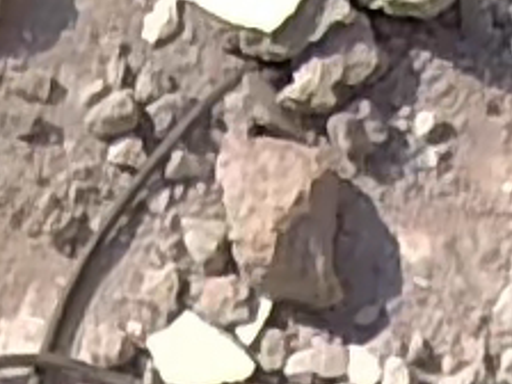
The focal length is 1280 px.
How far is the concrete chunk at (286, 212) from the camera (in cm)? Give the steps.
Edge pixels: (279, 138), (279, 303)
Actual size ≈ 7.7 cm
Apparent size = 303 − 138 = 165 px
Distance from the camera = focal length × actual size ÷ apparent size = 1280 × 7.7 ÷ 165 = 59.7 cm
